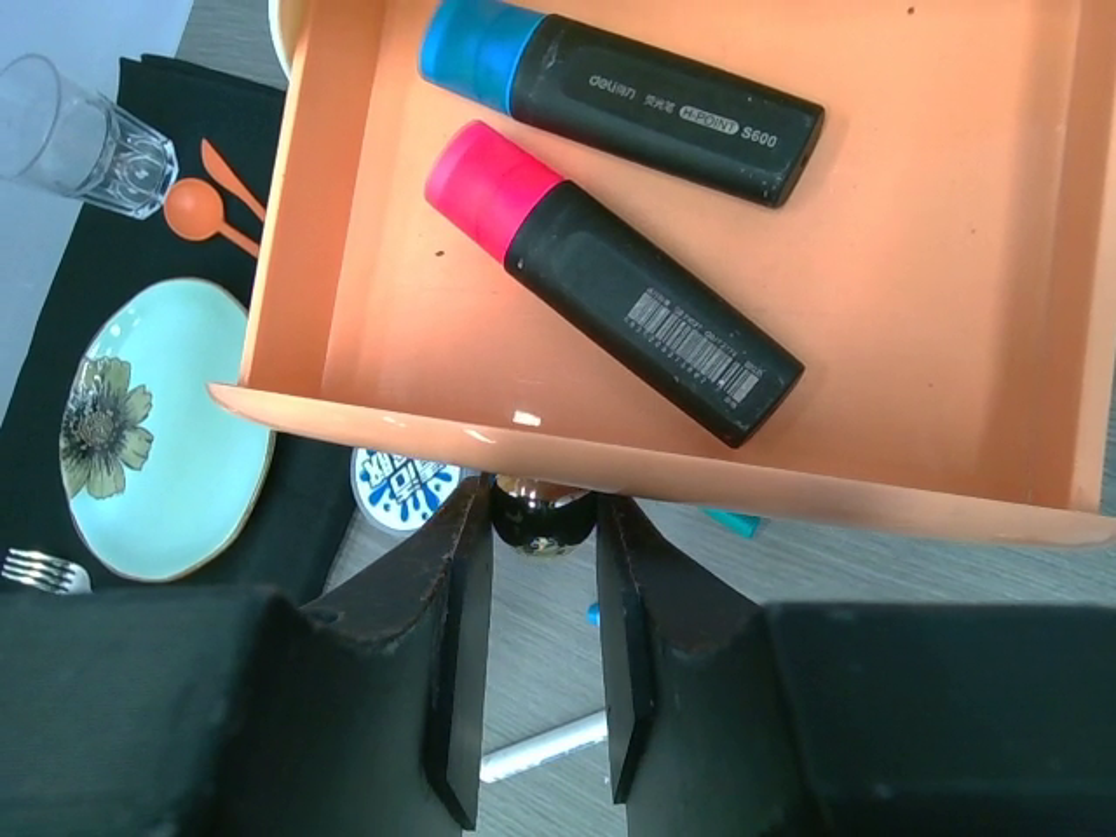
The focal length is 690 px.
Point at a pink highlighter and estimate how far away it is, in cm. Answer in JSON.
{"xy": [630, 297], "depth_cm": 15.4}
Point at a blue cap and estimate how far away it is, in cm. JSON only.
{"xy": [475, 44], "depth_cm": 17.1}
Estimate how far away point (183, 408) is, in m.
0.458
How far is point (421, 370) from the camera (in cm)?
19.0
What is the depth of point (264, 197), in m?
0.457
